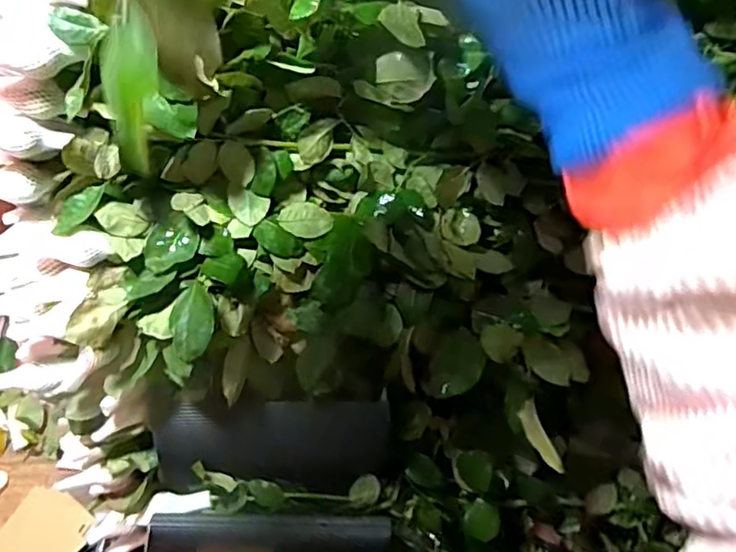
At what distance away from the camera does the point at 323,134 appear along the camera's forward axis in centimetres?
48.9

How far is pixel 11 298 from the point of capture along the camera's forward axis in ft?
1.501

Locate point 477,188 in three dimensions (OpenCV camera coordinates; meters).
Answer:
(0.091, -0.080, 0.561)

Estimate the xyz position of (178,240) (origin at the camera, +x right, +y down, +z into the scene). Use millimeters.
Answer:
(-157, -30, 472)

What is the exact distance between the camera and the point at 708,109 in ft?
0.862

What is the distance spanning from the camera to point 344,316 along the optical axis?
49.6 cm

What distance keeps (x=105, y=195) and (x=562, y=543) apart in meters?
0.545

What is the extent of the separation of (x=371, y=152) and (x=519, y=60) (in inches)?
9.70

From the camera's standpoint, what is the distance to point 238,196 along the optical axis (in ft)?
1.601

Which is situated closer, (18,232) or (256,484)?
(18,232)

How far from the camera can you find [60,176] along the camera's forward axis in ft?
1.465

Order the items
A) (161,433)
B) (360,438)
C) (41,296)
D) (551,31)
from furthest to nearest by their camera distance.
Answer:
1. (360,438)
2. (161,433)
3. (41,296)
4. (551,31)

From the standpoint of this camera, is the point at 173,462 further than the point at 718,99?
Yes

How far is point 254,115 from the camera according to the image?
46.0cm

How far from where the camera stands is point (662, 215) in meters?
0.276

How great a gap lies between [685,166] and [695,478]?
0.135 metres

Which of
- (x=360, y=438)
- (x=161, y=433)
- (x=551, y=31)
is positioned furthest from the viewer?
(x=360, y=438)

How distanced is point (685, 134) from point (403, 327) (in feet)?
0.980

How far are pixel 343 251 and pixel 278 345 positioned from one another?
0.103 m

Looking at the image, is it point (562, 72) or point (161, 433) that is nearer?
point (562, 72)

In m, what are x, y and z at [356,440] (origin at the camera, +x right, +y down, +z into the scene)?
(-0.016, 0.152, 0.578)

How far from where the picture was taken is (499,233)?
0.573m

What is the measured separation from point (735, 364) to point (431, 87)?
10.81 inches
